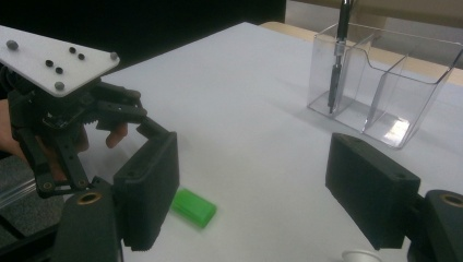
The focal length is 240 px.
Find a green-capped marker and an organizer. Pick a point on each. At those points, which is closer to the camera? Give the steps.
Green-capped marker: at (194, 209), depth ~ 22.4 cm
Organizer: at (398, 64), depth ~ 25.4 cm
Comparison: 22.4 < 25.4
Closer: green-capped marker
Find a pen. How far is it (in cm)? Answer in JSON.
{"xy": [344, 12], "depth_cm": 28.3}
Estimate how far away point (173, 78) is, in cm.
44.1
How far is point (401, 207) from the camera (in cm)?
6.8
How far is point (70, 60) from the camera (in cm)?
17.5
